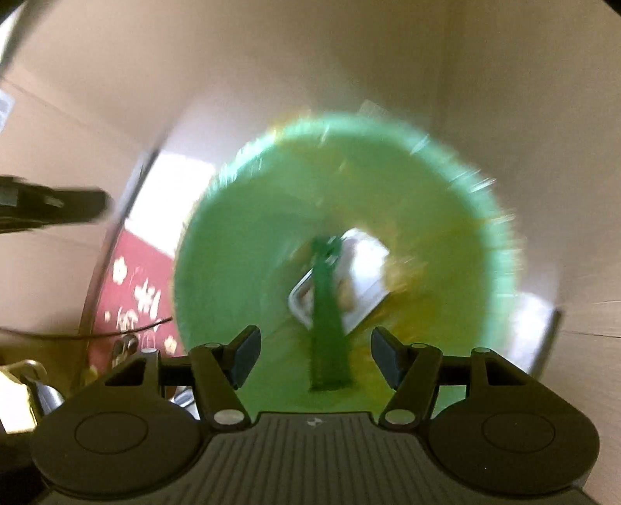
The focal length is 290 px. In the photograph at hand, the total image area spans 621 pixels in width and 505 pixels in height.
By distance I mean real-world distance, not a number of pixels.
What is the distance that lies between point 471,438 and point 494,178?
228 millimetres

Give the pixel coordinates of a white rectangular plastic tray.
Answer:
(364,268)

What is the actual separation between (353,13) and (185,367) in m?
0.198

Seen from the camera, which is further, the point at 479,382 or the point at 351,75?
the point at 351,75

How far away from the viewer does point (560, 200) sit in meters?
0.175

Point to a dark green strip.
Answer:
[328,312]

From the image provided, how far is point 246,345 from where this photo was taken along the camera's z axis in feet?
0.375

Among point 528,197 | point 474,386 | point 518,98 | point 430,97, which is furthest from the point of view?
point 528,197

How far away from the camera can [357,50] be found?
16.1 centimetres

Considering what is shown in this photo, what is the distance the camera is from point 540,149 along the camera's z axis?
0.147 m

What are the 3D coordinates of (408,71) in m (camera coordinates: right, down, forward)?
(0.065, -0.122, 0.160)

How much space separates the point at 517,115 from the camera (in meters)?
0.137

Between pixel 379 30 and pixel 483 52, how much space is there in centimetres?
6.4

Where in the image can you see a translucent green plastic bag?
(233, 248)

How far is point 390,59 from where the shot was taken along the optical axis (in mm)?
157

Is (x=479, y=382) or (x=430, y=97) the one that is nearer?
(x=479, y=382)

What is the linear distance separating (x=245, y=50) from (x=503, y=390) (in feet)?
0.897

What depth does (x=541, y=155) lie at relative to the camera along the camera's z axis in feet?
0.497

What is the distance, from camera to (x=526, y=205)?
210mm

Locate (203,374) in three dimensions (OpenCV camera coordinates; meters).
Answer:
(-0.030, 0.034, 0.073)
